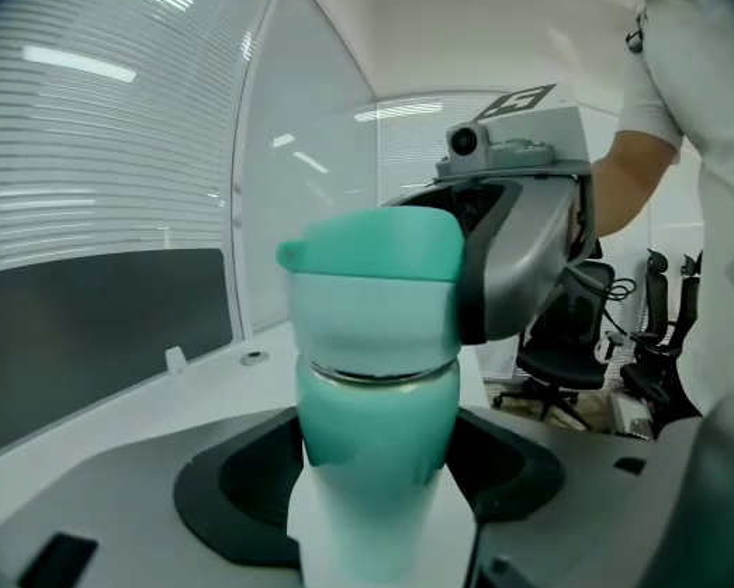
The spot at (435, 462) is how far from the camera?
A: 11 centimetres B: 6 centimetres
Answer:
B
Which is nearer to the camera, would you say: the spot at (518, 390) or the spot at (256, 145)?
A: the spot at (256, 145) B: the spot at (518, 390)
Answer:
A
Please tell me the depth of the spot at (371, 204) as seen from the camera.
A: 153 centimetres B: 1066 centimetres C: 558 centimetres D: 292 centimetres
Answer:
A
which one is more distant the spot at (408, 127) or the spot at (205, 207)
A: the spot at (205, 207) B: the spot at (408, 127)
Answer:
B
